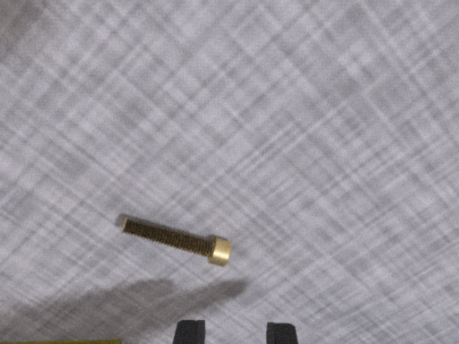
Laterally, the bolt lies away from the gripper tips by 0.7 inches left.
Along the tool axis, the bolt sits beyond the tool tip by 0.7 inches.
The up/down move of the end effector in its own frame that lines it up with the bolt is 0.8 inches up.
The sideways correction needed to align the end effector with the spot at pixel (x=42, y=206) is 2.6 inches left.
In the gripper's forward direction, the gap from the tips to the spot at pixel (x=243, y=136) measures 1.0 inches.
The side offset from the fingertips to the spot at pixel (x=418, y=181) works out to 2.3 inches right.
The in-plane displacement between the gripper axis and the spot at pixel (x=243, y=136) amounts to 0.1 inches right and 2.3 inches up.
